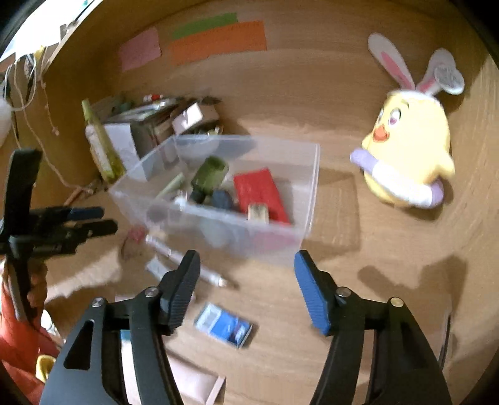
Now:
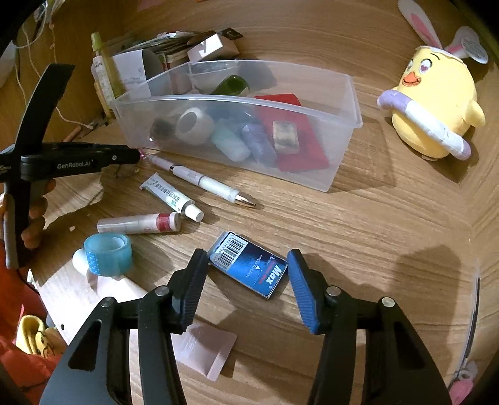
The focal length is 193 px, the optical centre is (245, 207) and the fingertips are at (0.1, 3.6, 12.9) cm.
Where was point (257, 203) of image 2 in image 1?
[236, 285]
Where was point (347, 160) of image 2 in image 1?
[315, 233]
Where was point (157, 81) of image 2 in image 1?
[148, 161]
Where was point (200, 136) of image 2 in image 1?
[188, 225]
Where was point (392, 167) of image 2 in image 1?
[361, 228]
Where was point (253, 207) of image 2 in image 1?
[232, 289]
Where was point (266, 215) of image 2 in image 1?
[243, 294]
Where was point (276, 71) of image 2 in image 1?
[252, 143]
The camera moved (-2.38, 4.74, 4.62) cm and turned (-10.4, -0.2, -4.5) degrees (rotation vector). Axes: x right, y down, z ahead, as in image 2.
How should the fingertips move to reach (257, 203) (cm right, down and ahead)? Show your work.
In image 1: (236, 285)
Lens distortion: too large to triangulate
Depth ≈ 15.8 cm
Right of the camera = (x − centre x) × depth ÷ focal length = (257 − 245) × 15.8 ÷ 193 = 1.0 cm
Down from the camera = (y − centre y) × depth ÷ focal length = (203 − 207) × 15.8 ÷ 193 = -0.3 cm
Offset = (right, down, depth) − fingertips = (1.0, -0.3, 15.8) − (0.1, 3.6, 12.9) = (0.9, -3.9, 2.9) cm
Between the fingers? no
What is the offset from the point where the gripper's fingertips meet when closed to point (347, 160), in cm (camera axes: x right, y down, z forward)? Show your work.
In image 1: (315, 233)
Lens distortion: too large to triangulate
Depth ≈ 18.5 cm
Right of the camera ≈ 11.1 cm
Down from the camera ≈ -5.1 cm
Offset = (right, down, depth) − fingertips = (11.1, -5.1, 18.5) − (0.1, 3.6, 12.9) = (11.0, -8.7, 5.6) cm
Between the fingers? no
